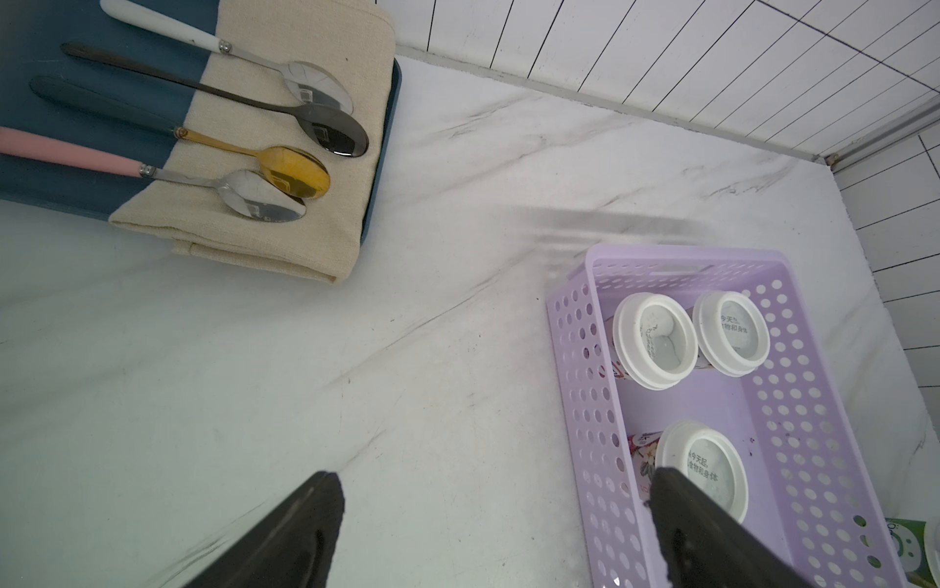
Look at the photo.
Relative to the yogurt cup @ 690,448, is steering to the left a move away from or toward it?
away from
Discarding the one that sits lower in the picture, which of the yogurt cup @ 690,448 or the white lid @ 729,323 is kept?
the white lid
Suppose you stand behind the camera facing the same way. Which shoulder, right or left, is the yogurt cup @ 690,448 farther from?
left
